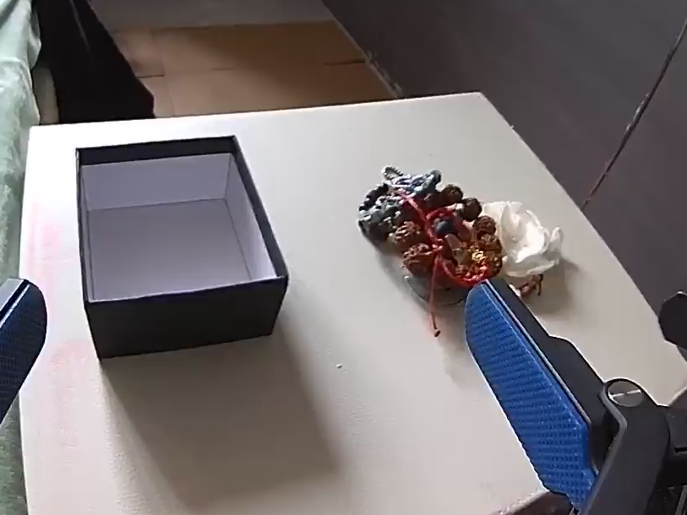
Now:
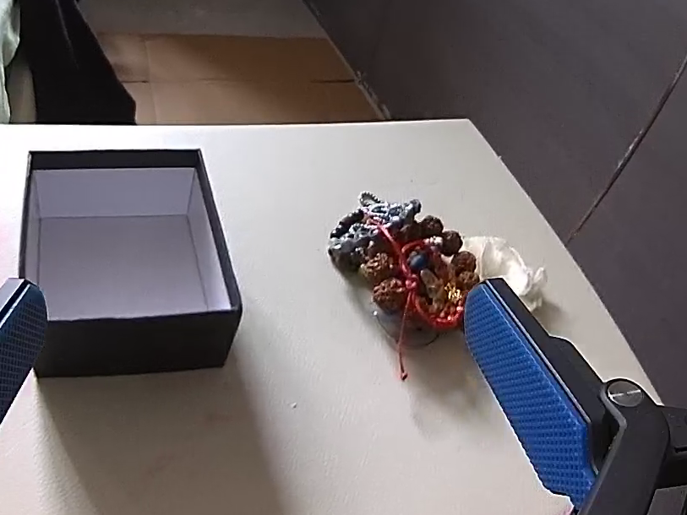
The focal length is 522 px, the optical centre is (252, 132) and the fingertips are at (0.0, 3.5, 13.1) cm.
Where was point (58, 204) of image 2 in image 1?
[105, 196]
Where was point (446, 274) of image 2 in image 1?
[469, 238]
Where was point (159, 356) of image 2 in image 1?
[214, 328]
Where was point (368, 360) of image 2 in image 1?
[403, 320]
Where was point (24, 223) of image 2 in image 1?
[79, 216]
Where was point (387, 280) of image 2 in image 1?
[415, 245]
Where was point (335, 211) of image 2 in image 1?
[362, 185]
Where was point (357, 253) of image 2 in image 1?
[386, 223]
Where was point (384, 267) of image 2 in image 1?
[411, 233]
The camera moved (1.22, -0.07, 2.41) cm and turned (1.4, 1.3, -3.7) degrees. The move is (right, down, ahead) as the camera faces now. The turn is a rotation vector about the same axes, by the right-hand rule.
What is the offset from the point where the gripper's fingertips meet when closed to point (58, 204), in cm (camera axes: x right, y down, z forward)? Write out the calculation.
In image 1: (105, 196)
Lens distortion: too large to triangulate
Depth ≈ 30.6 cm
Right of the camera ≈ -12.1 cm
Down from the camera ≈ 4.5 cm
From the fingertips = (right, down, depth) - fingertips = (-12.1, 4.5, 30.6) - (0.0, 3.5, 13.1) = (-12.1, 1.0, 17.5) cm
Between the fingers? no
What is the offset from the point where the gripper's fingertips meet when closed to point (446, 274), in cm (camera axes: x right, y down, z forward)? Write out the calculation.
In image 1: (469, 238)
Lens distortion: too large to triangulate
Depth ≈ 30.6 cm
Right of the camera ≈ 12.3 cm
Down from the camera ≈ 9.0 cm
From the fingertips = (right, down, depth) - fingertips = (12.3, 9.0, 30.6) - (0.0, 3.5, 13.1) = (12.3, 5.5, 17.5) cm
Between the fingers? no
